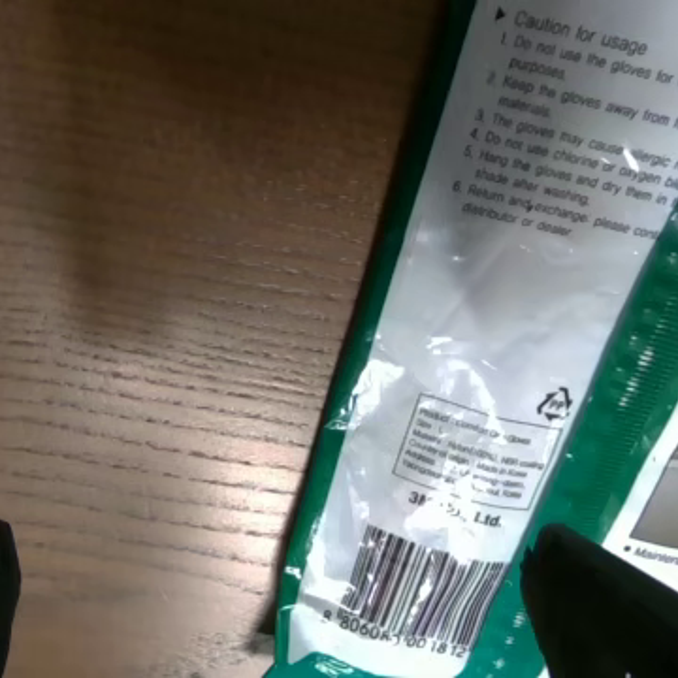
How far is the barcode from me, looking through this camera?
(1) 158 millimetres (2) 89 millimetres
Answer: (1)
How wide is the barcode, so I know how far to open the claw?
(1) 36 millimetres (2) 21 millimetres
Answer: (1)
